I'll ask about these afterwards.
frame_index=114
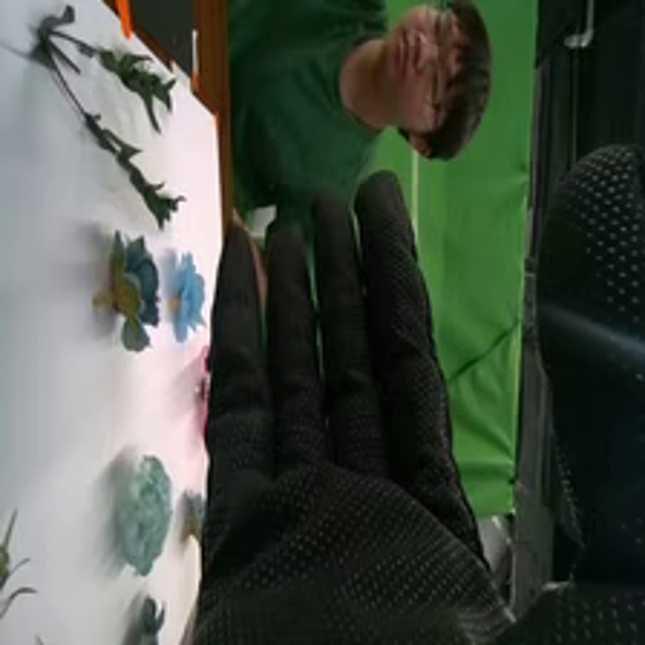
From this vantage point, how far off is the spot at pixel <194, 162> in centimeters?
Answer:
34.8 centimeters
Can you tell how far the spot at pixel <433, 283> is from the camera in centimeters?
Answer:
135.8 centimeters
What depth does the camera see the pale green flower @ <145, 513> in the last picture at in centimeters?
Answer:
20.9 centimeters
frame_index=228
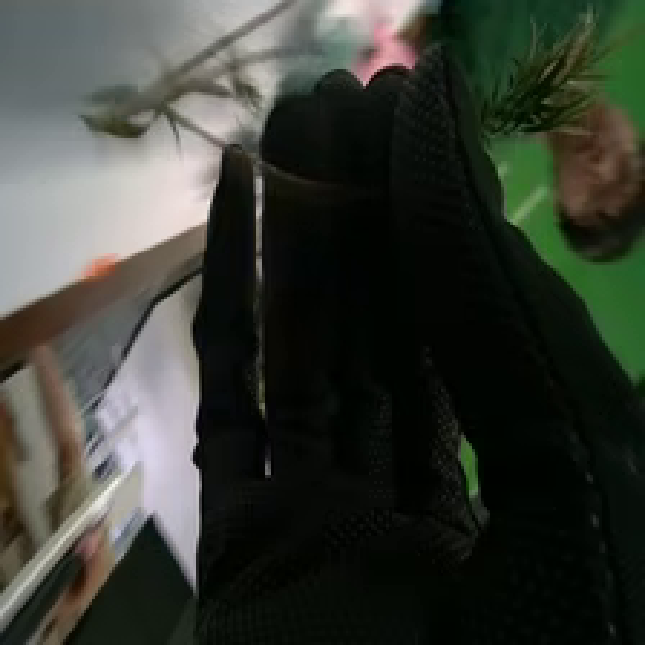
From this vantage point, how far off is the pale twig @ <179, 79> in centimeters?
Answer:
13.2 centimeters
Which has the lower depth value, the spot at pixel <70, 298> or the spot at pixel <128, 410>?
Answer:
the spot at pixel <70, 298>
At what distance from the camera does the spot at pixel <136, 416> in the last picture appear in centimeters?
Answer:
263.8 centimeters
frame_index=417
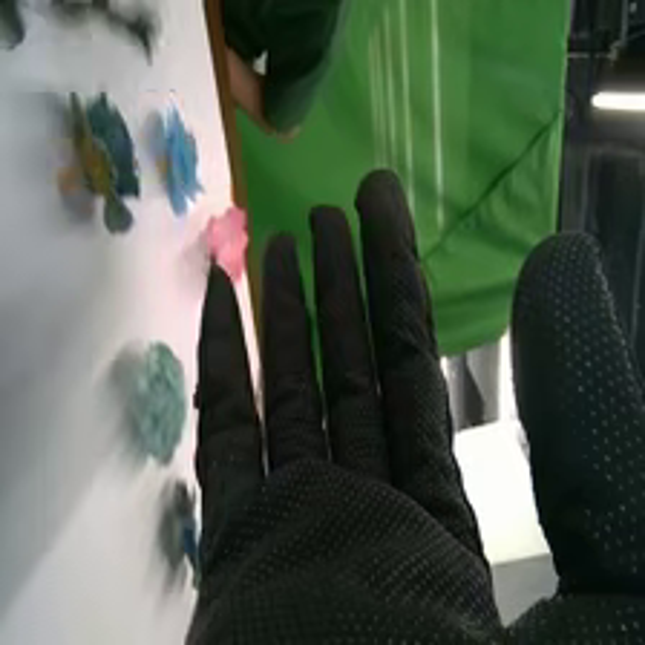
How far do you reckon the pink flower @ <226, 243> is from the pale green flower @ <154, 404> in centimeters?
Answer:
14.0 centimeters
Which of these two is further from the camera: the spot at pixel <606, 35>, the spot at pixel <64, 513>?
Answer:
the spot at pixel <606, 35>
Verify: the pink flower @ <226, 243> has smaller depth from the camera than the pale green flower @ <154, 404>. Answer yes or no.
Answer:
no
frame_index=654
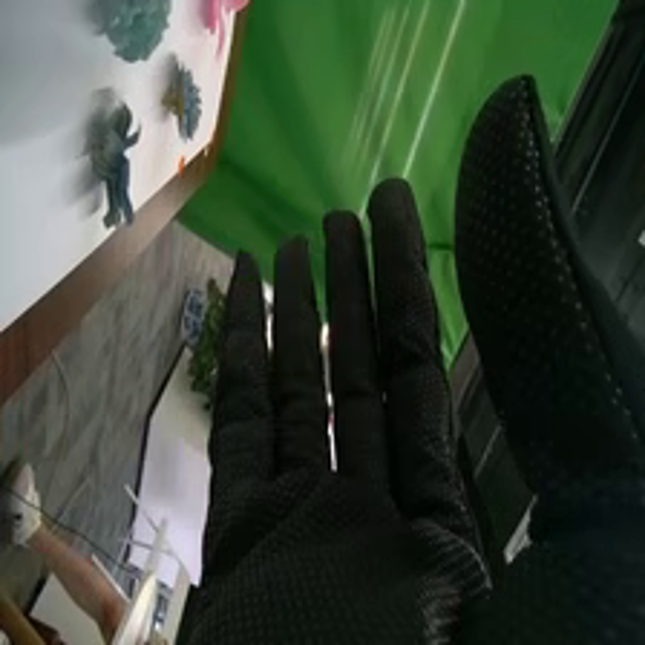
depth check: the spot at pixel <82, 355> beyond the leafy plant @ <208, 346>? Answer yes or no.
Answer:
no
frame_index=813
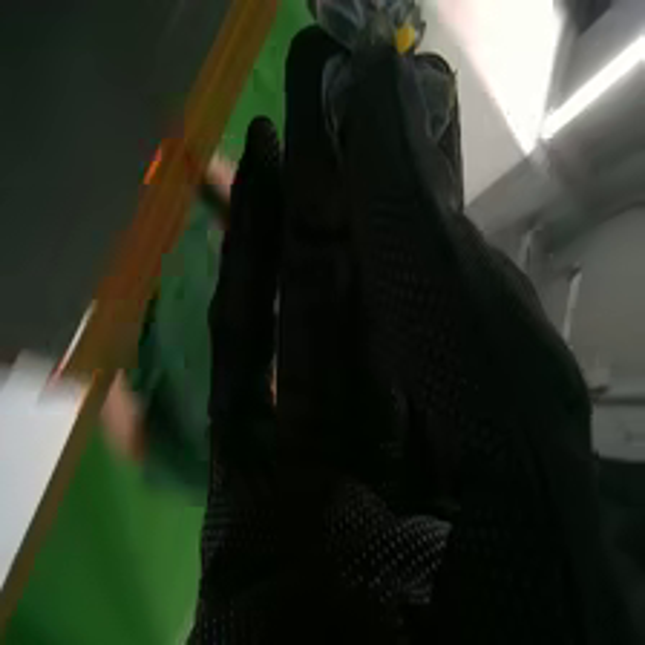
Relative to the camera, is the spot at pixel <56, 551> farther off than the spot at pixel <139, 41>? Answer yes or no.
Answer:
yes
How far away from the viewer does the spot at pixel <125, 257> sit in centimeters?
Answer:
28.3 centimeters
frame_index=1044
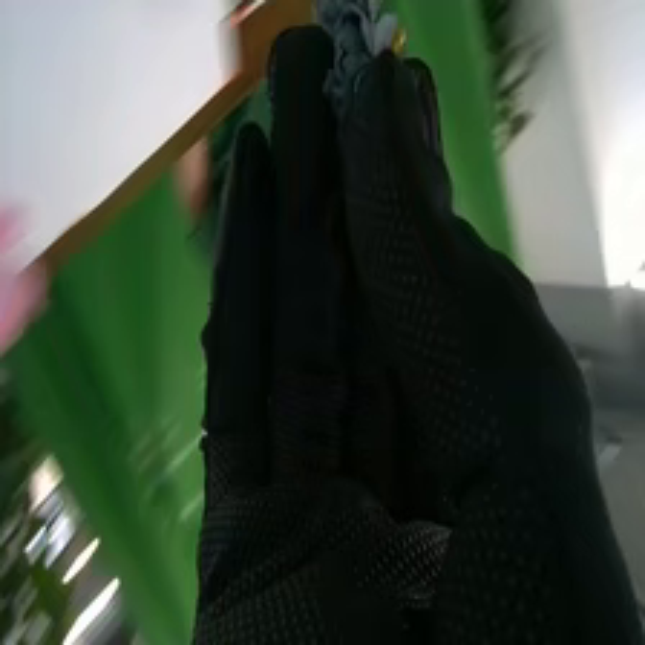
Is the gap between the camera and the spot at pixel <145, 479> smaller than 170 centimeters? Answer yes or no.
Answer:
yes
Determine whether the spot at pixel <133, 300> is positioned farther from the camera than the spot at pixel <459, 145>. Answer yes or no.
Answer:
no
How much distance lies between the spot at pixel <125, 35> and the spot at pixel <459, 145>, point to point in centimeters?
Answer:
139.9 centimeters
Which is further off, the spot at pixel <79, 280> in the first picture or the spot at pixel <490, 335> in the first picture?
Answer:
the spot at pixel <490, 335> in the first picture
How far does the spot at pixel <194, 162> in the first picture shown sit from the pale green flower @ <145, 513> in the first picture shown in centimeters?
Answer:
21.7 centimeters
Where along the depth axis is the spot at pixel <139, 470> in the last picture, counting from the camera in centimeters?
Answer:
119.9 centimeters
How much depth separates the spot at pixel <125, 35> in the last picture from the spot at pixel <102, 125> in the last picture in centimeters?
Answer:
3.9 centimeters
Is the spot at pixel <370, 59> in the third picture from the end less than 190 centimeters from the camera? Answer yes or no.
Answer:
yes
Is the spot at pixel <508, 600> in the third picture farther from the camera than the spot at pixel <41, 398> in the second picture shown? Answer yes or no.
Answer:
yes
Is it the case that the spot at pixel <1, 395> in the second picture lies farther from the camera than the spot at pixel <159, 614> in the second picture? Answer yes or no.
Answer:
yes
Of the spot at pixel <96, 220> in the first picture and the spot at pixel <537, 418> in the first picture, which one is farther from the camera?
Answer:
the spot at pixel <537, 418> in the first picture
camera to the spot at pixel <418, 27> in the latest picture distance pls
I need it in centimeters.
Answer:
127.0 centimeters
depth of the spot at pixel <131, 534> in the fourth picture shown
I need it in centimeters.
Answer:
249.9 centimeters
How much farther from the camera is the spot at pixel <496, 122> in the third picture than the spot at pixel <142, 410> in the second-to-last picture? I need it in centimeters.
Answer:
38.9 centimeters
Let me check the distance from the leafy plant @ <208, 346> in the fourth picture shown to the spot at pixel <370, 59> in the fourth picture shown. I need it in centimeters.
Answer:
209.1 centimeters
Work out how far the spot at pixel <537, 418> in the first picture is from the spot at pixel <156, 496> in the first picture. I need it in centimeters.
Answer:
275.0 centimeters
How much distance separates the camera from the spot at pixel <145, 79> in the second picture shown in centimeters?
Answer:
11.9 centimeters
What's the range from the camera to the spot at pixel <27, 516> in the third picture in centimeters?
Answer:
13.9 centimeters
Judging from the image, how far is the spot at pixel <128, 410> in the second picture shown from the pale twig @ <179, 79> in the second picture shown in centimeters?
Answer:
295.0 centimeters
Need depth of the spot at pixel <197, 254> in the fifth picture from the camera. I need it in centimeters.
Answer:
86.2 centimeters
